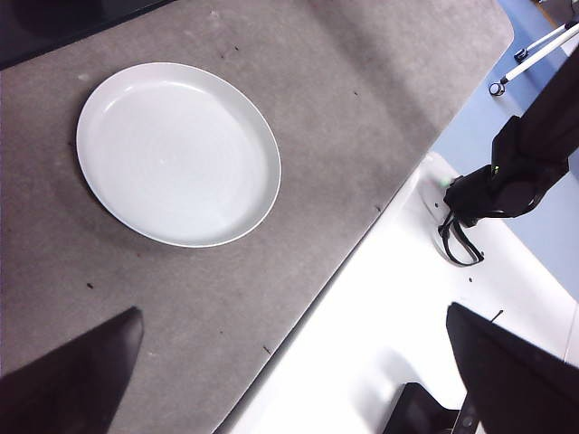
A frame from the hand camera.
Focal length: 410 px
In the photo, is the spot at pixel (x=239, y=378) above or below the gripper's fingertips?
Below.
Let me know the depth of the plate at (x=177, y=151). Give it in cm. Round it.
39 cm.
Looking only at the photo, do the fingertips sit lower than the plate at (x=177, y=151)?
Yes.
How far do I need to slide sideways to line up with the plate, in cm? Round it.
11 cm to the left.
